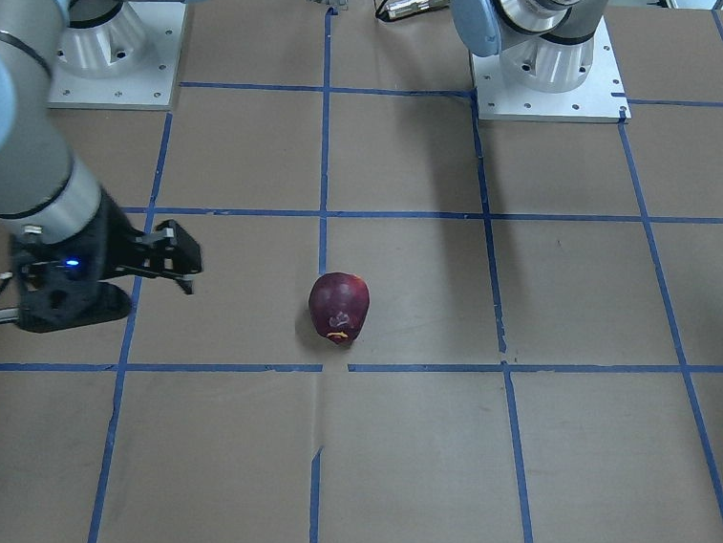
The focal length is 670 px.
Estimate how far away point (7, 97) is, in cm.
40.8
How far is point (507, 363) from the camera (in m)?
0.867
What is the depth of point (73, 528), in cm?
74.3
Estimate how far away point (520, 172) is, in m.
1.030
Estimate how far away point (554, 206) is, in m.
0.995
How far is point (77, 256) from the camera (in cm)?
52.4
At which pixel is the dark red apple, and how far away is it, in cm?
(337, 301), 82.8 cm
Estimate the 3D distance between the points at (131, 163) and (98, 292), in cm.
54.9
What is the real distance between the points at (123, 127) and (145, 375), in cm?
41.9
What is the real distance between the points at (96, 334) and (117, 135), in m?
0.339
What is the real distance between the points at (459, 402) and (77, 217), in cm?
51.7
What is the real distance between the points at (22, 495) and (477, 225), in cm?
67.7
